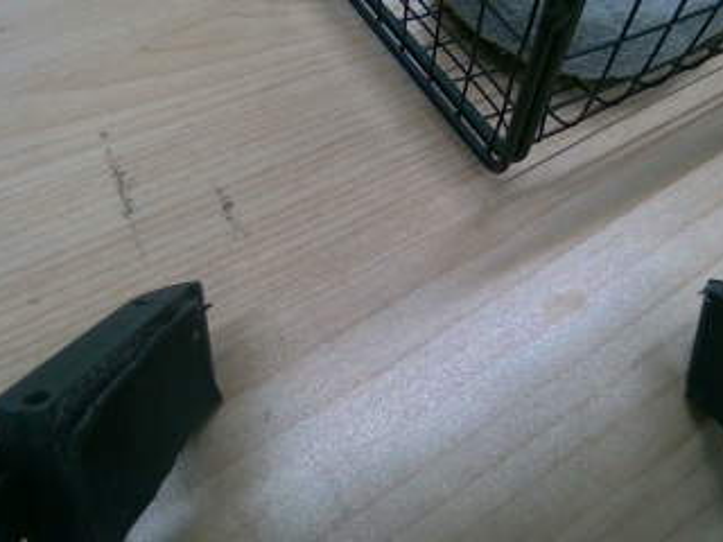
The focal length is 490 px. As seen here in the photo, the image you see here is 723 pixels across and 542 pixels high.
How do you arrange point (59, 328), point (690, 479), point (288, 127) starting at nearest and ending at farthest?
point (690, 479), point (59, 328), point (288, 127)

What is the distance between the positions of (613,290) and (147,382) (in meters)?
0.092

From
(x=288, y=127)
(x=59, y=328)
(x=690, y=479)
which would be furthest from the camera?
(x=288, y=127)

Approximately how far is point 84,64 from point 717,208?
0.571 feet

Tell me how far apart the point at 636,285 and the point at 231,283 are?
9.0 cm

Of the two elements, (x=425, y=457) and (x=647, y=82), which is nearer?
(x=425, y=457)

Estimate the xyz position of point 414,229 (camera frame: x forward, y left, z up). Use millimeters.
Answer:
(114, -13, 10)

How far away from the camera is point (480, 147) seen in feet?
0.381

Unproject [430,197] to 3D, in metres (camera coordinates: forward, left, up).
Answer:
(0.118, -0.017, 0.018)

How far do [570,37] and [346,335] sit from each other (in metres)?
0.070

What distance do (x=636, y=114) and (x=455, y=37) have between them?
0.181 feet

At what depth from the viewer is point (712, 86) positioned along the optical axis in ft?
0.417

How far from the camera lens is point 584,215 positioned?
0.369 ft

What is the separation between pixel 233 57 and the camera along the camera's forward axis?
144 millimetres

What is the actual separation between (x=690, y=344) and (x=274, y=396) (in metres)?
0.086

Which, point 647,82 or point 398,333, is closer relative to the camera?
point 398,333

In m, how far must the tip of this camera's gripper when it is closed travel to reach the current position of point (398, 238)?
0.018

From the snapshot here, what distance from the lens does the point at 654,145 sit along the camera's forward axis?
12.0cm

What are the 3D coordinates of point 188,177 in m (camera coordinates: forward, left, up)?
(0.126, 0.043, 0.023)

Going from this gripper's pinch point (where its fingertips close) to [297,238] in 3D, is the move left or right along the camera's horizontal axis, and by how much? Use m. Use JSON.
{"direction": "left", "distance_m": 0.033}

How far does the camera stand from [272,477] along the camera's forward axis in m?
0.093

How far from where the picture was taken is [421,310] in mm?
105

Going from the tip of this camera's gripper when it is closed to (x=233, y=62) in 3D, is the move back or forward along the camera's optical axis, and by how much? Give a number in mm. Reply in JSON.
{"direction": "forward", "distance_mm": 31}

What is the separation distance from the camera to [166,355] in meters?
0.073

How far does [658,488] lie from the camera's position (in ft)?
0.280

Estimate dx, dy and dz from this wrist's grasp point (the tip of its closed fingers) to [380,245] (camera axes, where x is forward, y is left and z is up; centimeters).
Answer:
(0.1, 1.4, 1.4)

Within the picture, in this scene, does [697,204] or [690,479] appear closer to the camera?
[690,479]
